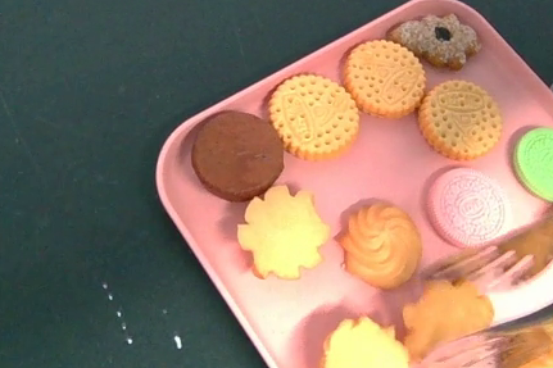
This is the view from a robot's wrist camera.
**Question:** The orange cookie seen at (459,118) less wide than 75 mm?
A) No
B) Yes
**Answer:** B

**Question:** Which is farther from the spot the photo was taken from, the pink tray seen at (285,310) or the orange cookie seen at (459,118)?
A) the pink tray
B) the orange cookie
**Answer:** B

